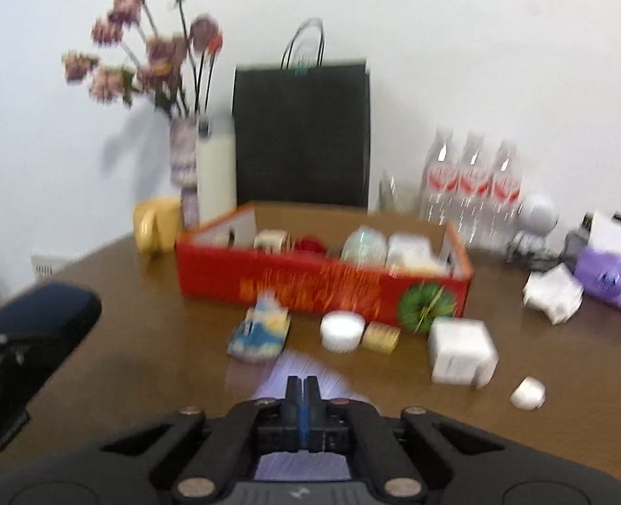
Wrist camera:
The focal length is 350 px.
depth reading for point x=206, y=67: 0.634 metres
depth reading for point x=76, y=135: 0.852 metres
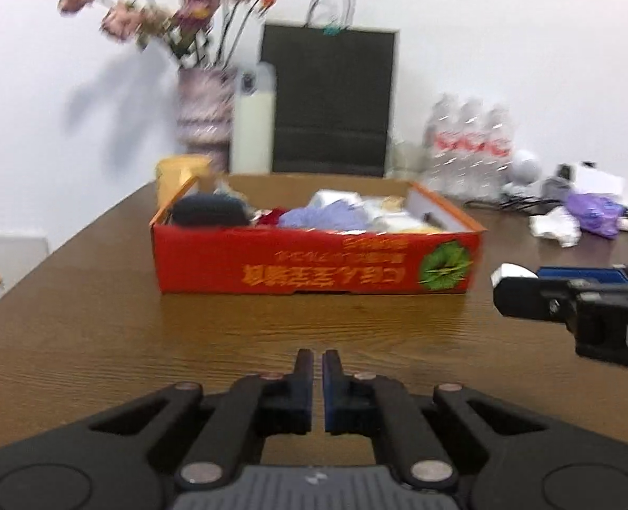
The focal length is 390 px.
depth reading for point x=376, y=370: 0.290 metres
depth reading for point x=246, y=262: 0.355 metres
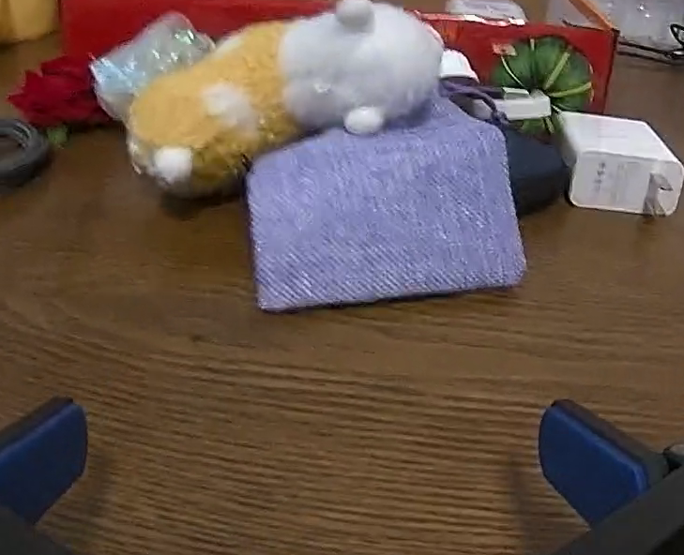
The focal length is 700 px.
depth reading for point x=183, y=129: 0.269 metres
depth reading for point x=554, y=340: 0.235 metres
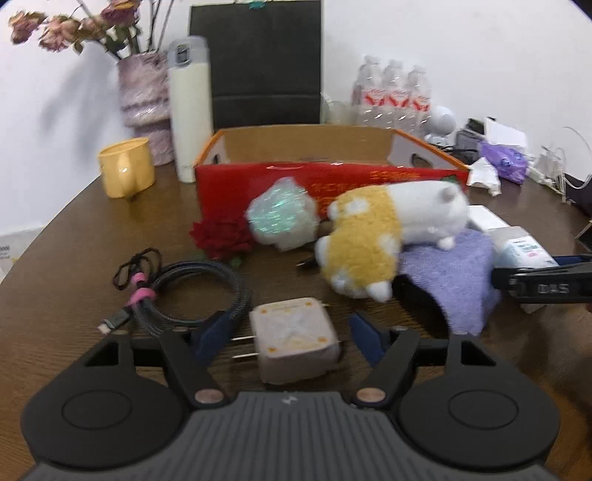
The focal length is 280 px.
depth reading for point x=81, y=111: 0.474 metres
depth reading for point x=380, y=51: 0.507 metres
